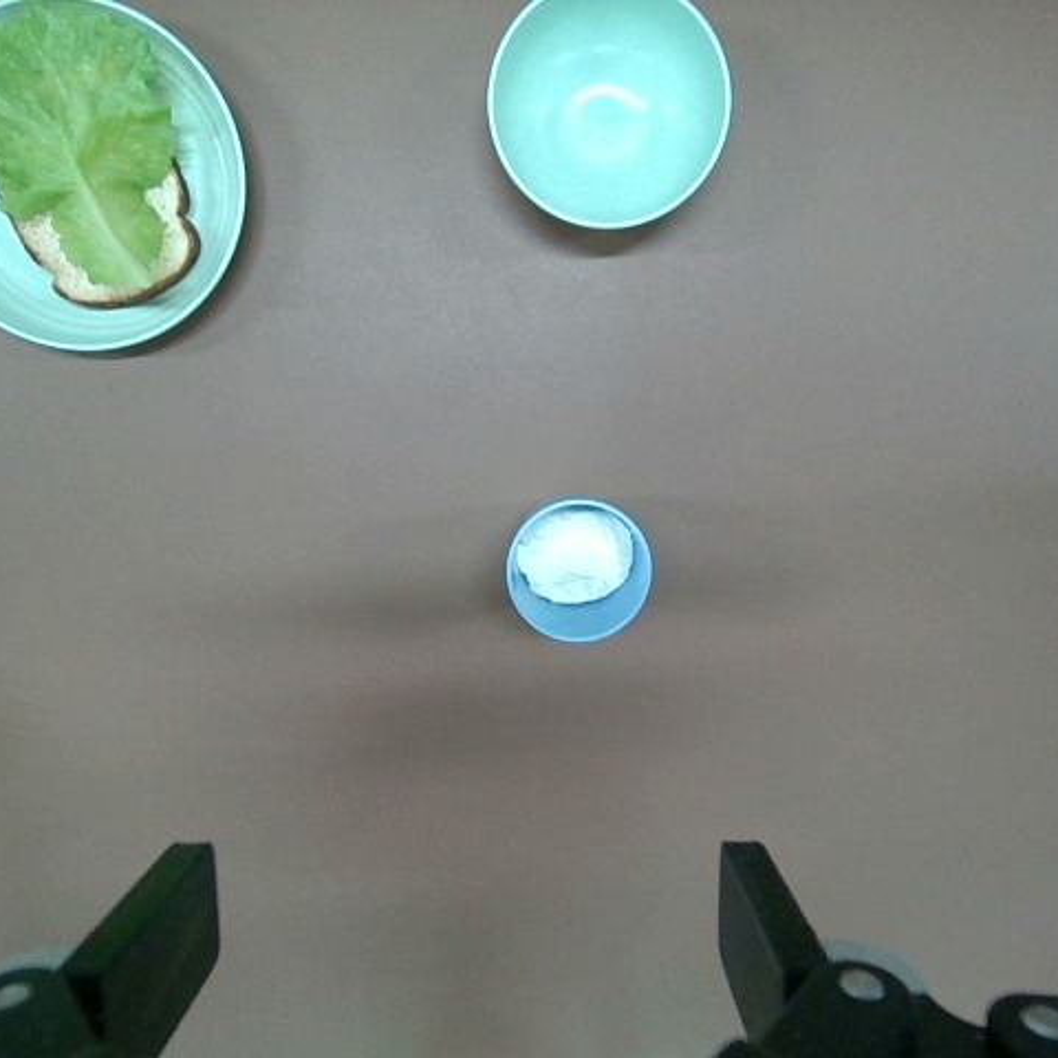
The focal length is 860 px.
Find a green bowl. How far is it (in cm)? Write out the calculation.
Pixel: (609, 89)
Edges: (490, 114), (730, 114)
Span in the image = 730 - 490 = 240 px
True span: about 13.6 cm
Distance = focal length * true span / span in the image = 860 * 13.6 / 240 = 48.7 cm
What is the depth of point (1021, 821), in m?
0.607
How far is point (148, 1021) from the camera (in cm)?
12.3
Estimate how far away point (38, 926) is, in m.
0.605
